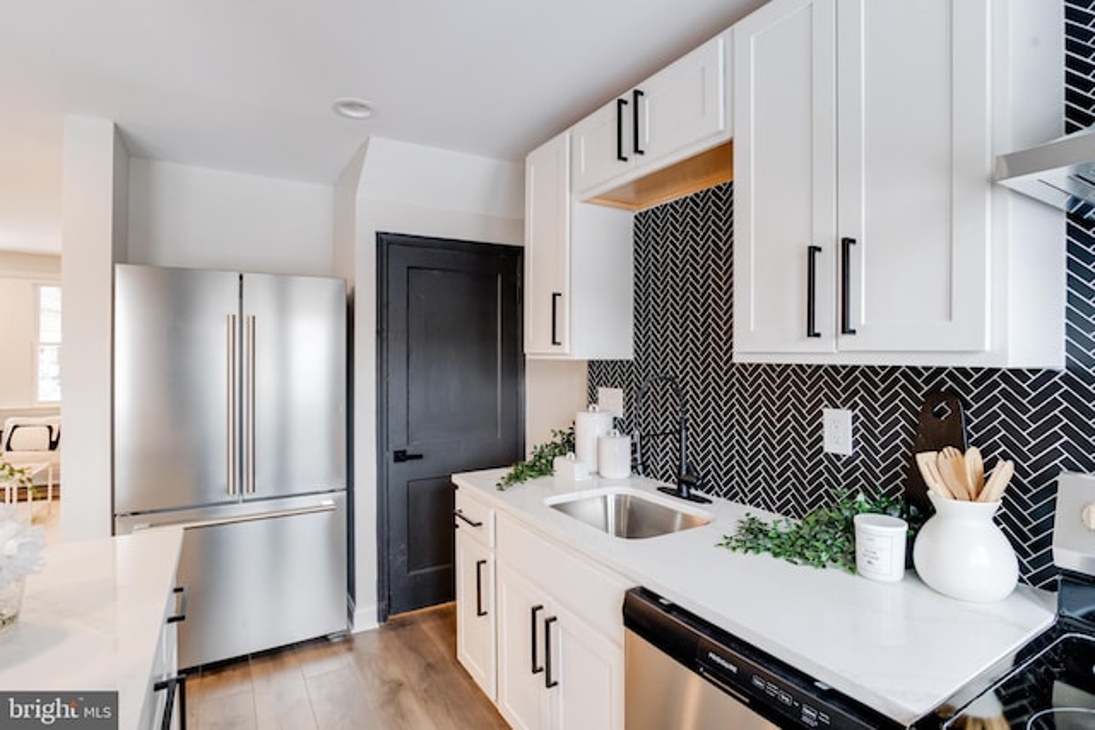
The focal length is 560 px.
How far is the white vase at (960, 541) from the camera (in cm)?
117.2
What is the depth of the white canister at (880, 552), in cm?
127.4
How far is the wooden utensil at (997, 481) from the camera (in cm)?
117.3
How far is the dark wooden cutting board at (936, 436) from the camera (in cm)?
141.1
